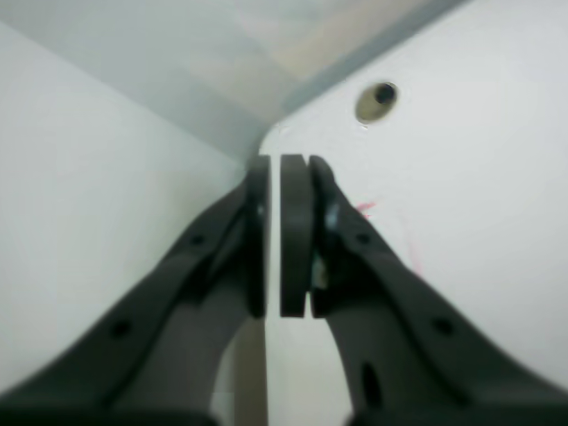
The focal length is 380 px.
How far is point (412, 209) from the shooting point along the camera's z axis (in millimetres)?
430

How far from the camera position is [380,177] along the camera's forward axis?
480 mm

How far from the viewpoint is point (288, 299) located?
3.91 inches

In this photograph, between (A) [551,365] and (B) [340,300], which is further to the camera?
(A) [551,365]

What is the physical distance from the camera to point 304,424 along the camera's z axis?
1.331ft

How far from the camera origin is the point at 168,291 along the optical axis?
0.070 metres

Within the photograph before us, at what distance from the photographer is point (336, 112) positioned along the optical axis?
0.589 m

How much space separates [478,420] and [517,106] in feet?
1.412

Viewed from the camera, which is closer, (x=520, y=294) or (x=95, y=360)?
(x=95, y=360)

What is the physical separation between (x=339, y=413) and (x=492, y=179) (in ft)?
0.927

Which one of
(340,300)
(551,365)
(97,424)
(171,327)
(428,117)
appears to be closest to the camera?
(97,424)

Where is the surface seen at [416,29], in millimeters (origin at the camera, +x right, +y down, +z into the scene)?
(199, -276, 556)

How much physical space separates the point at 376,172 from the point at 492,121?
0.475 ft

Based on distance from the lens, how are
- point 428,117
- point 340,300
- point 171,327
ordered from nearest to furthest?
1. point 171,327
2. point 340,300
3. point 428,117

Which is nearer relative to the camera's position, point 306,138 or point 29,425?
point 29,425

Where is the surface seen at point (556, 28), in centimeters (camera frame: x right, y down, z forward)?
(28.2, -19.0, 37.8)

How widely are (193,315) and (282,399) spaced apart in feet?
1.333

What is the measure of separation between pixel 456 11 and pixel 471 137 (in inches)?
7.75

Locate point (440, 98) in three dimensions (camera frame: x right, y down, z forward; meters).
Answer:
(0.192, -0.140, 0.455)

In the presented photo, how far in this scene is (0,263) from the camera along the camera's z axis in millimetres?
437

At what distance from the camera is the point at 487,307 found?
0.342 metres

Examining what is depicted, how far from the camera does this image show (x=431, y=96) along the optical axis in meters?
0.467
